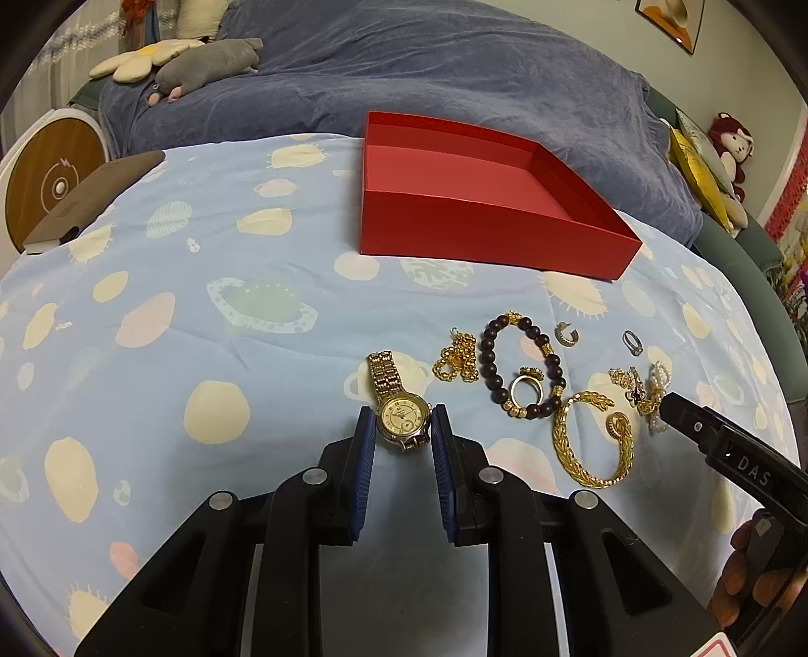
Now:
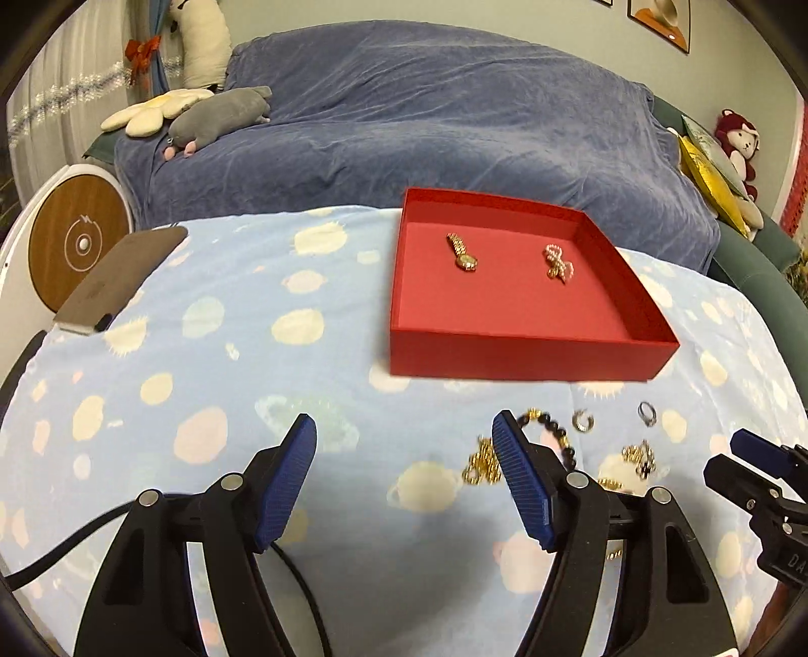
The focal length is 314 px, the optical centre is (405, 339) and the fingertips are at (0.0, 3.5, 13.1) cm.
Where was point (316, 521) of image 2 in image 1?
[258, 411]
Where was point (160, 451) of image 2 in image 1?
[102, 344]
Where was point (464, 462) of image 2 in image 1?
[435, 355]
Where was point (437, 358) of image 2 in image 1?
[409, 233]
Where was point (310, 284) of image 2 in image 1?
[283, 189]
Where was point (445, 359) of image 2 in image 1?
[417, 234]
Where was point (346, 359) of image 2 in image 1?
[312, 248]
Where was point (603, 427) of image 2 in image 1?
[587, 344]
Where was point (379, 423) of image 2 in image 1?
[341, 307]
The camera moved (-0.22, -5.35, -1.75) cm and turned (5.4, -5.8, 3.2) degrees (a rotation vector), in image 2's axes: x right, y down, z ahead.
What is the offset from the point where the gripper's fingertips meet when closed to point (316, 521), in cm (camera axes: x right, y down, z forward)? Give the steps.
Same point in image 1: (258, 411)
Lens distortion: too large to triangulate
Depth ≈ 15.0 cm
Right of the camera ≈ -5.0 cm
Down from the camera ≈ 10.2 cm
Offset = (right, down, depth) - fingertips = (-5.0, 10.2, 15.0) - (0.0, 3.5, 13.1) = (-5.0, 6.7, 1.9) cm
Would the fingertips close on that exact spot? no
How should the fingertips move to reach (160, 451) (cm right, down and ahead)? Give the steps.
Same point in image 1: (102, 344)
Lens distortion: too large to triangulate
Depth ≈ 16.1 cm
Right of the camera ≈ -17.4 cm
Down from the camera ≈ 7.9 cm
Offset = (right, down, depth) - fingertips = (-17.4, 7.9, 16.1) - (0.0, 3.5, 13.1) = (-17.4, 4.4, 3.0) cm
Would the fingertips close on that exact spot? no
